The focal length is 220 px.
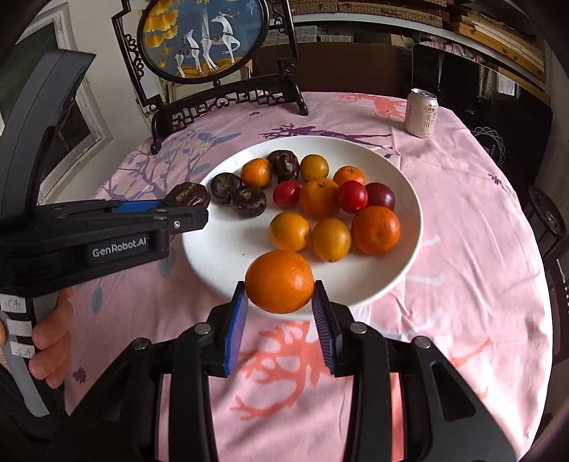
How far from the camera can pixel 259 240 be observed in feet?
0.752

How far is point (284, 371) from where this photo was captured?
151 millimetres

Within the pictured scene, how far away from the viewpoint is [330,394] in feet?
0.434

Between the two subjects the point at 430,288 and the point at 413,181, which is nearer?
the point at 430,288

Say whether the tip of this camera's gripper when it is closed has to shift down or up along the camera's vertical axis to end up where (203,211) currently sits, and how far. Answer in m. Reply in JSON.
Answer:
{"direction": "up", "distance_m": 0.051}

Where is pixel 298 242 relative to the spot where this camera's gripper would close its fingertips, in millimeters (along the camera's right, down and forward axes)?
(14, -28, 63)

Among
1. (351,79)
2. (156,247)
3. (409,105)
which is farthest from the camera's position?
(351,79)

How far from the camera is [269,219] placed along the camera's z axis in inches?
9.64

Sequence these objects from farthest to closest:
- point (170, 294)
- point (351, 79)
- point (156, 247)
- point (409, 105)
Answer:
point (351, 79) > point (409, 105) > point (170, 294) > point (156, 247)

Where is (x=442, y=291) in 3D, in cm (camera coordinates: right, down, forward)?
(15.5, 5.7, 16.3)

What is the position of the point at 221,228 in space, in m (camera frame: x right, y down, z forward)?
(-0.069, -0.004, 0.244)

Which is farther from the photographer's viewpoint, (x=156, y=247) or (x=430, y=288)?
(x=430, y=288)

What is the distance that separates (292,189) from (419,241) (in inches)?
5.56

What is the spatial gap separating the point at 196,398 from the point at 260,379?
0.423 ft

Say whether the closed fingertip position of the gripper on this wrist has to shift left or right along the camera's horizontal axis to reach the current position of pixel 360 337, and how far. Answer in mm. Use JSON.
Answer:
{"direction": "right", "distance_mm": 28}

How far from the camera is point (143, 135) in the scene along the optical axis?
1168 mm

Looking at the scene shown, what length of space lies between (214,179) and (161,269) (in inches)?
5.06

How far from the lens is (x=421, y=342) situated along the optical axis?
0.205 ft

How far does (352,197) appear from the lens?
0.192 m

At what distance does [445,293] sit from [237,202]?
0.785 feet

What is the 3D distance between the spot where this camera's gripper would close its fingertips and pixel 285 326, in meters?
0.062

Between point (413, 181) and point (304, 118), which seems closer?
point (413, 181)

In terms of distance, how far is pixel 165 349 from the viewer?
0.068 metres

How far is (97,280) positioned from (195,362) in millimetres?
298

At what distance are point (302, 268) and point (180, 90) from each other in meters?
1.579

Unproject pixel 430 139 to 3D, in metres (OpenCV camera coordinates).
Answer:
(0.290, -0.182, 0.328)

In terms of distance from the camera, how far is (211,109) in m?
0.476
